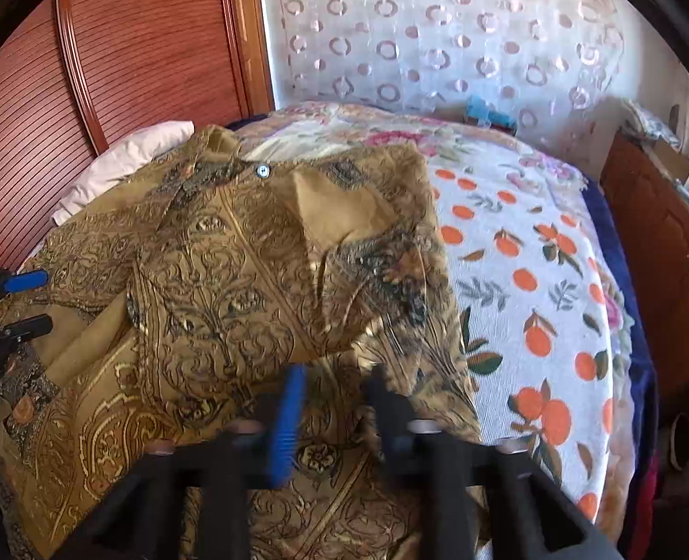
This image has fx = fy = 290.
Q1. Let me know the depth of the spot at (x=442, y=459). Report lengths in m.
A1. 0.061 metres

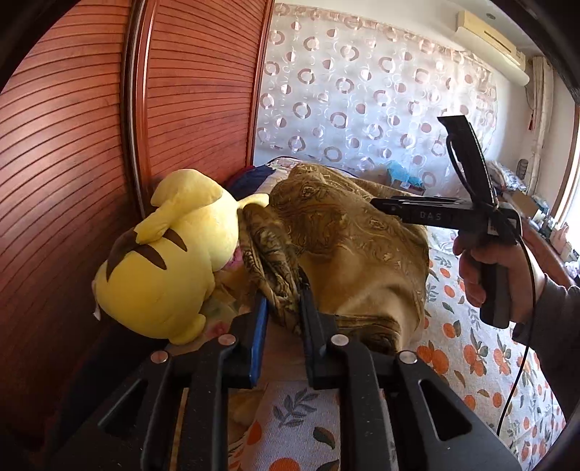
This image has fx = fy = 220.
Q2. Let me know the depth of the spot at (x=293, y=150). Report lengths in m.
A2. 1.822 metres

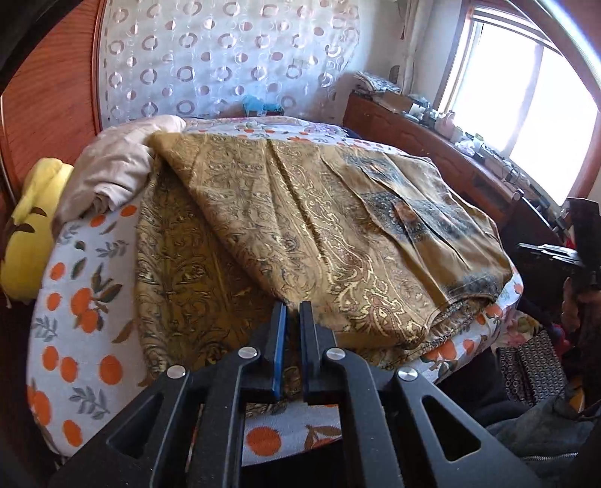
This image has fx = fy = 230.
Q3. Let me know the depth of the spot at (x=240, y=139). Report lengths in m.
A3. 0.296 metres

